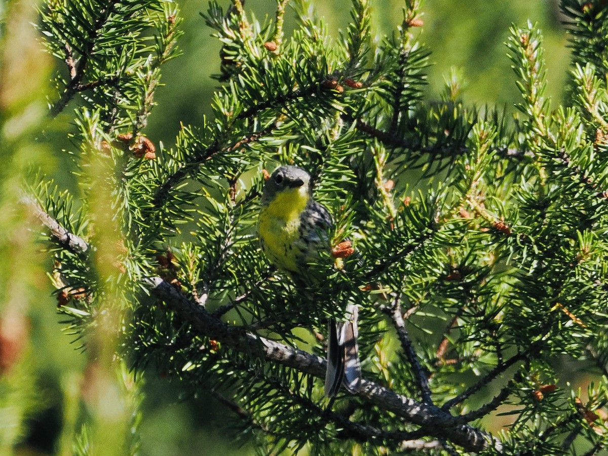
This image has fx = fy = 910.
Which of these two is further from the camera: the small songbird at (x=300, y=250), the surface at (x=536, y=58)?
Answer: small songbird at (x=300, y=250)
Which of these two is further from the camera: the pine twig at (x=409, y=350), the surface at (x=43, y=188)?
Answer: pine twig at (x=409, y=350)
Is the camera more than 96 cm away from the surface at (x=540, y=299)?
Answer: no
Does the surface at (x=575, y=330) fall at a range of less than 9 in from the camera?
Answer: no
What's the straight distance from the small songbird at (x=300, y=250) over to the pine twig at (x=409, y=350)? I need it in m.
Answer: 0.089
